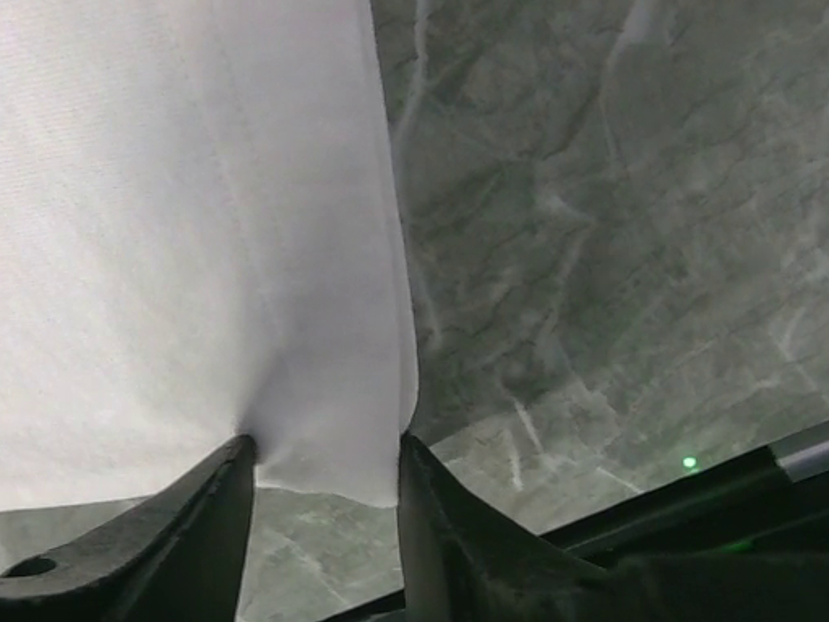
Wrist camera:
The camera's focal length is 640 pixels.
Query: How far must you still advance to be level with the thin fabric @ x=111, y=252?
Result: Roughly 0.008 m.
Query: Which way must you shift to be aligned with the thin fabric @ x=111, y=252: left or right?
Result: Left.
